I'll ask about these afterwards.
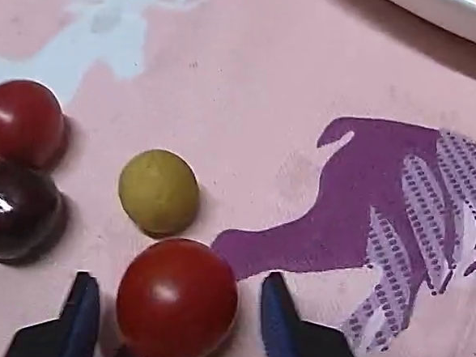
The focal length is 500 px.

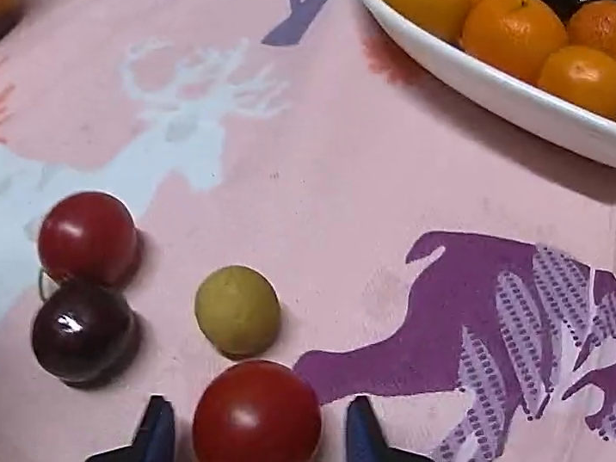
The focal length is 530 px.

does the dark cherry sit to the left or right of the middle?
left
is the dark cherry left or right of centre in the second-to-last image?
left
